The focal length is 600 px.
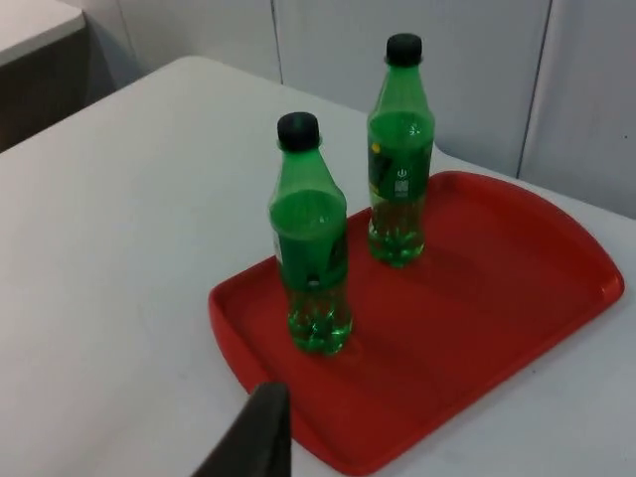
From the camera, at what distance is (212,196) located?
0.764 metres

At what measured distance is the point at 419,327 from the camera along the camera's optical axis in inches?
23.10

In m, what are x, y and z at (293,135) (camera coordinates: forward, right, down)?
(0.419, -0.016, -0.083)

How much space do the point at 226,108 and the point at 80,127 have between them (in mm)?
215

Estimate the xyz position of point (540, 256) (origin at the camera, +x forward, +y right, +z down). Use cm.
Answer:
(64.1, 23.5, 0.1)

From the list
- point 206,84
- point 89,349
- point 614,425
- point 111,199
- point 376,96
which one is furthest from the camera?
point 206,84

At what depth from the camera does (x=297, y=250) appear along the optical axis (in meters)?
0.473

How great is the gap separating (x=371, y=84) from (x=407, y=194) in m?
0.321

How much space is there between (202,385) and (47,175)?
17.04 inches

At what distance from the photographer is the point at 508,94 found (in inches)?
28.42

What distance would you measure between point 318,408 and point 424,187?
0.764 ft

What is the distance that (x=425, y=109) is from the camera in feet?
1.746

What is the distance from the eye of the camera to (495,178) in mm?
708

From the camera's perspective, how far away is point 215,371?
1.877ft

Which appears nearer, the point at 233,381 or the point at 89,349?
the point at 233,381

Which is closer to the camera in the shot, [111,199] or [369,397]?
[369,397]

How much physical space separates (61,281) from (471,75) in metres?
0.534

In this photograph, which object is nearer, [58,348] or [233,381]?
[233,381]

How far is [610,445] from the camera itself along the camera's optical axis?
49.1 cm

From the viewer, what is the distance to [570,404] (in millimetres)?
519

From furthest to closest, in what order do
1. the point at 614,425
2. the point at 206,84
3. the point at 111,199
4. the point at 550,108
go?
the point at 206,84 > the point at 111,199 > the point at 550,108 > the point at 614,425

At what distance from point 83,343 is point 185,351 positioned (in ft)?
0.347

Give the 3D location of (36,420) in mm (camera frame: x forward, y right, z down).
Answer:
(549, -252, 149)
